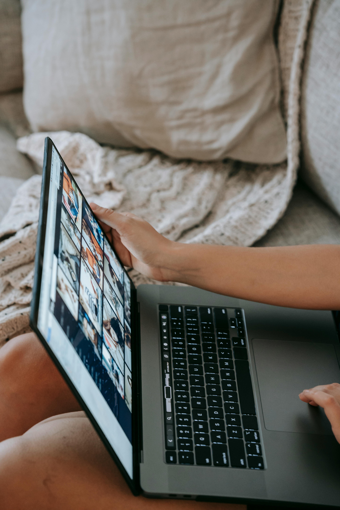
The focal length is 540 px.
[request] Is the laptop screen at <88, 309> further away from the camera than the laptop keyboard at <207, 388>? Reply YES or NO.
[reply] NO.
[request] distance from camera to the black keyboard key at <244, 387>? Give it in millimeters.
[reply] I'd say 689 millimeters.
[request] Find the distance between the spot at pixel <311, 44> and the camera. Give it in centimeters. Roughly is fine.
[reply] Depth: 95 centimeters.
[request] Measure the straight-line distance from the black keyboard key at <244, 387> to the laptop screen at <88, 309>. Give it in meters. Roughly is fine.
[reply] Looks like 0.24 meters.
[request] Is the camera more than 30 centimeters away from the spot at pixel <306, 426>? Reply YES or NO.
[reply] YES.
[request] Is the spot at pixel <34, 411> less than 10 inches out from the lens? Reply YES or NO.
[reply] NO.
